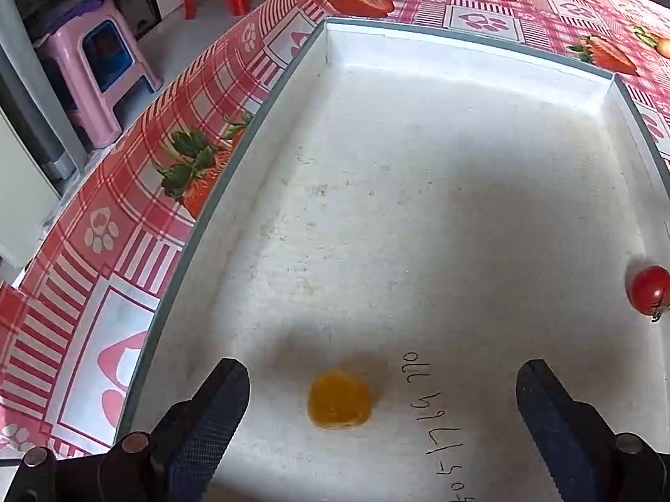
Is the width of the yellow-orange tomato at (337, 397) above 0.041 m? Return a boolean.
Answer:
False
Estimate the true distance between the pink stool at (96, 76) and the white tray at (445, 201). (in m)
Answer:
1.348 m
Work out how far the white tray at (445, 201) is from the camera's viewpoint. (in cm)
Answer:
18.1 cm
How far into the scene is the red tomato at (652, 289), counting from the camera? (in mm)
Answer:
142 mm
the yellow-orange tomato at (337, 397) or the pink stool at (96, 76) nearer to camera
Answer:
The yellow-orange tomato
